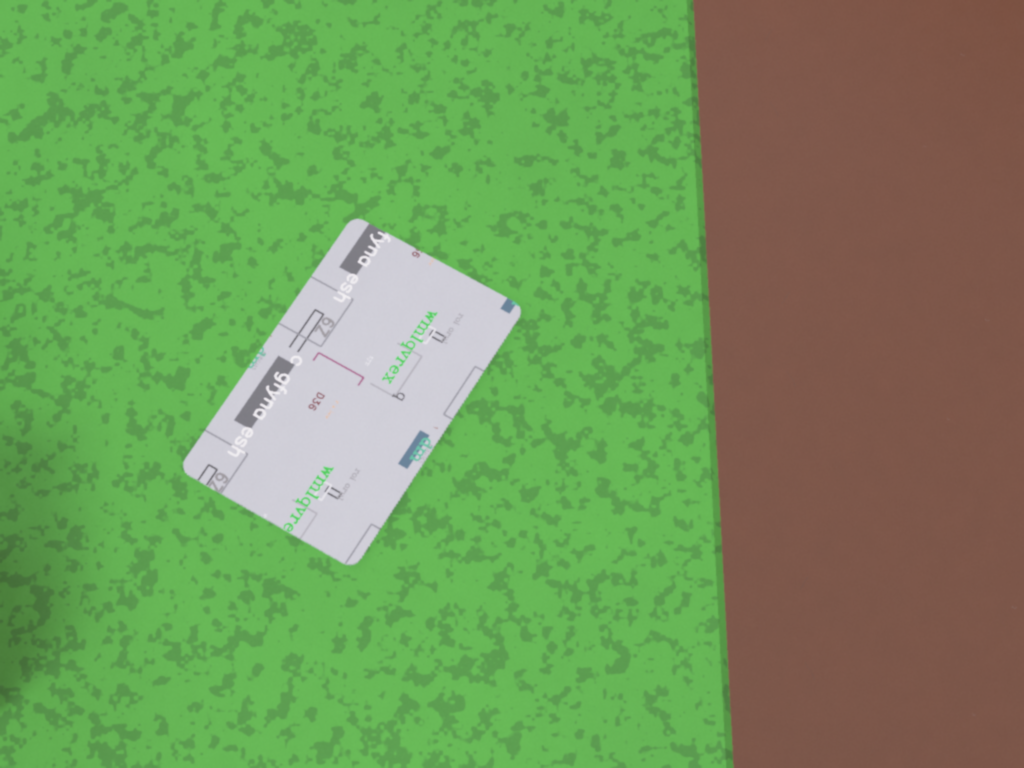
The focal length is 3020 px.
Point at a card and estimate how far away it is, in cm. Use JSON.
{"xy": [352, 391], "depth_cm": 79.5}
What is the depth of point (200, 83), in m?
0.833
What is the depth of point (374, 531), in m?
0.780
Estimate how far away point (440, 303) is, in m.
0.805
